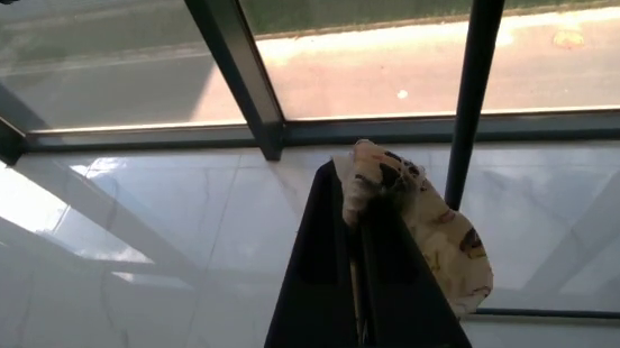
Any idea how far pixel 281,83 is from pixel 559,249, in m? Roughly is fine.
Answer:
1.1
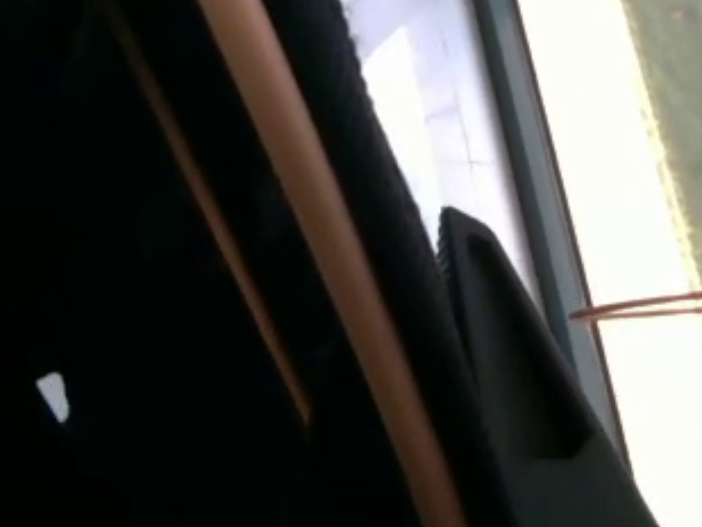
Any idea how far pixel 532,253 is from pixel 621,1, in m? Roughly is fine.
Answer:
0.5
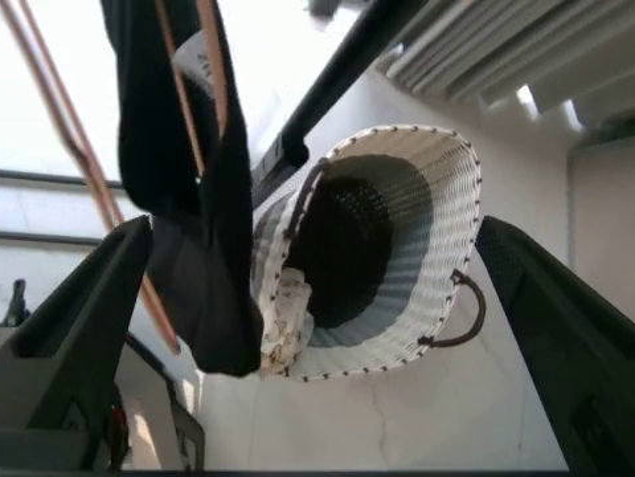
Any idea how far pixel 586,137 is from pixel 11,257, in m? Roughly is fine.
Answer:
1.7
